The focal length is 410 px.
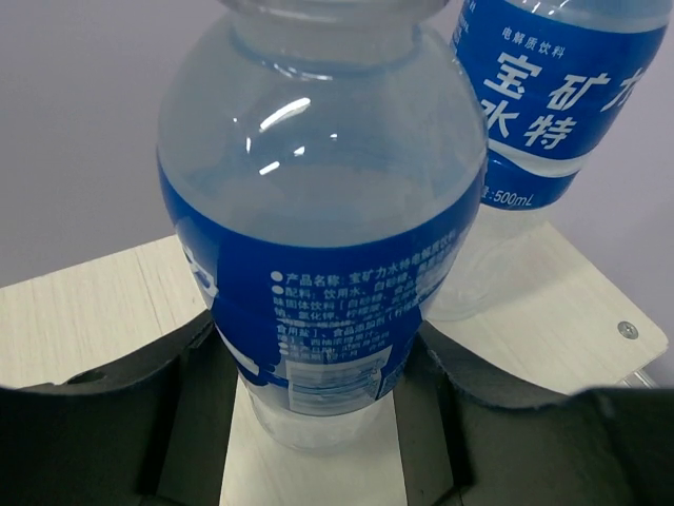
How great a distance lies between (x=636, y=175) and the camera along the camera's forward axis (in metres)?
0.574

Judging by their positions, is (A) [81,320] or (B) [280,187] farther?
(A) [81,320]

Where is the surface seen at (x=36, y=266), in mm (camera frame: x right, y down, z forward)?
(-279, 10, 380)

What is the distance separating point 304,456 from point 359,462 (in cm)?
2.5

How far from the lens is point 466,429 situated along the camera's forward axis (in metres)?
0.060

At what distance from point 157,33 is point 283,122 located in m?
0.289

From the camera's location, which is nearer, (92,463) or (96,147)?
(92,463)

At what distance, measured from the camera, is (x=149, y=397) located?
6.9 cm

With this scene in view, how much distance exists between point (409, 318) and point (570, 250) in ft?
0.802

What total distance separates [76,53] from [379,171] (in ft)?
0.993

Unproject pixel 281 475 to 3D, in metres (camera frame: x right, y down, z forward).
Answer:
(-0.024, 0.098, 0.183)

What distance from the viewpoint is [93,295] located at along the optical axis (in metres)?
0.228

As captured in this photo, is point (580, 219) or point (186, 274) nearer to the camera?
point (186, 274)

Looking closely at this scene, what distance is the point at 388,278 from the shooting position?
6.8cm

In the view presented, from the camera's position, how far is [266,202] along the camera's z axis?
2.38 inches

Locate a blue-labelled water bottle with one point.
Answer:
(316, 242)

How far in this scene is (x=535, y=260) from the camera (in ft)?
0.892

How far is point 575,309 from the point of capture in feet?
0.824
